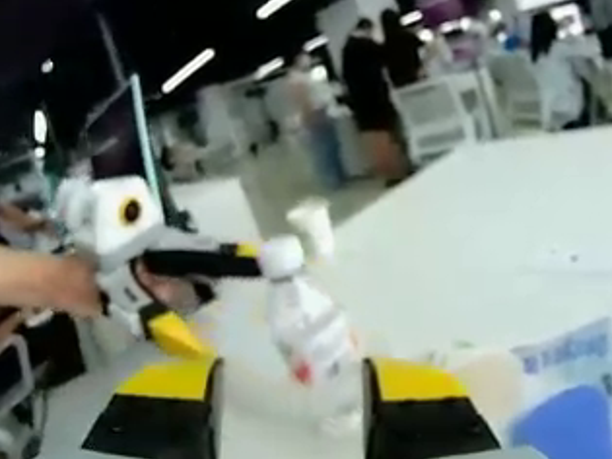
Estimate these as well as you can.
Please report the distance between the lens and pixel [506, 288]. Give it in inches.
17.1
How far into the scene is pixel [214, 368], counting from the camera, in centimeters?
10.5
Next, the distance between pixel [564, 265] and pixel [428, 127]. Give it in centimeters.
255.8
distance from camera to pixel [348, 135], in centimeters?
389.7
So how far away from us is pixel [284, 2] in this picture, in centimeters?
474.1
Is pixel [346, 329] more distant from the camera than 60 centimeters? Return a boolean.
False
